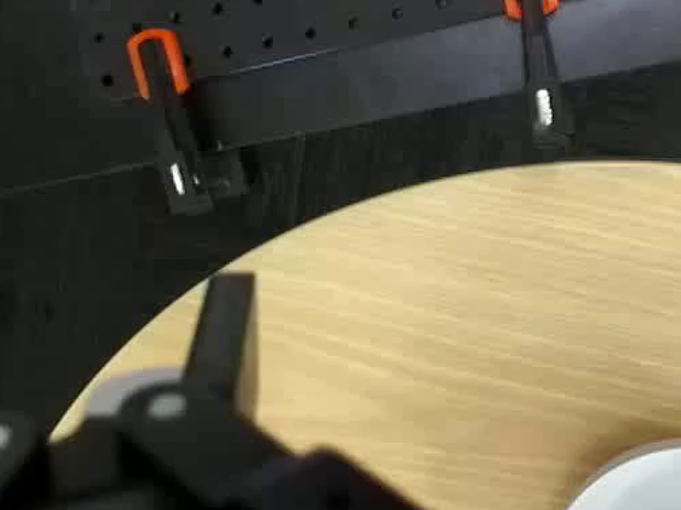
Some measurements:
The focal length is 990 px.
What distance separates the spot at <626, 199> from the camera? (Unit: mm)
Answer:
593 millimeters
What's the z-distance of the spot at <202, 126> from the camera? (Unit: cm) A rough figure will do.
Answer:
59 centimeters
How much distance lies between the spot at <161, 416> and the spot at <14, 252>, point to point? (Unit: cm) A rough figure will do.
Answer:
144 centimeters
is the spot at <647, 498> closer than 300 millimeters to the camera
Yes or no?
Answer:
no
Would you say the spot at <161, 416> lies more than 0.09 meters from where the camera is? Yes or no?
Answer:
yes
